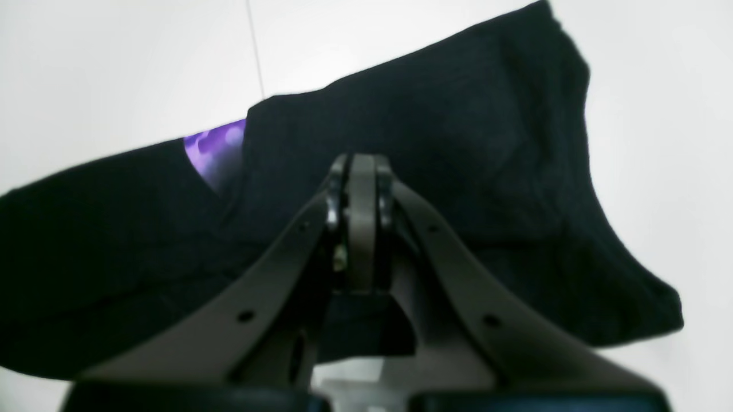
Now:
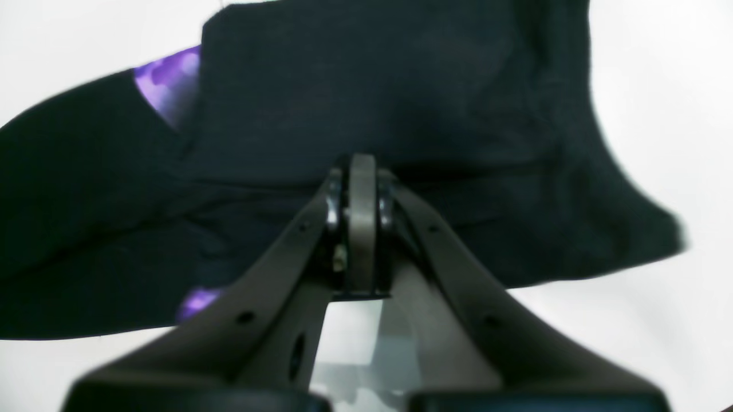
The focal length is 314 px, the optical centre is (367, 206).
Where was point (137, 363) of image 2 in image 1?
on the gripper
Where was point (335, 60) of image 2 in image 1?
[355, 140]
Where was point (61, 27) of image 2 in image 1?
[108, 92]
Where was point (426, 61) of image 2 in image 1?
[436, 143]
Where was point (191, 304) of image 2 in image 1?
hidden
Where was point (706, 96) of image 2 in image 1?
[686, 178]
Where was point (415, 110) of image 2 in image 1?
[425, 185]
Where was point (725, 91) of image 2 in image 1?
[703, 174]
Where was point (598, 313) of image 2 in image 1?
hidden
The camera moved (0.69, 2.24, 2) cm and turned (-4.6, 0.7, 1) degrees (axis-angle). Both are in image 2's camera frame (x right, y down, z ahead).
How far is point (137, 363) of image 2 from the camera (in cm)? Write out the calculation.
In image 1: it moves with the camera, so can't triangulate
Depth by eye ≈ 4.7 cm
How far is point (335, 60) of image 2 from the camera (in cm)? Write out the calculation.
In image 1: (355, 140)
Lens distortion: small
Without the rotation = (355, 140) rotated by (4.6, -0.7, -1) degrees = (349, 113)
Disparity in y = 113 - 60 = 53 px
Pixels from centre = 113 - 206 = -93 px
Depth = (focal length * move down - pixels from centre * move ahead) / disparity = (314 * 2.24 - (-93) * 2) / 53 = (703.36 - (-186)) / 53 = 889.36 / 53 = 16.8 cm
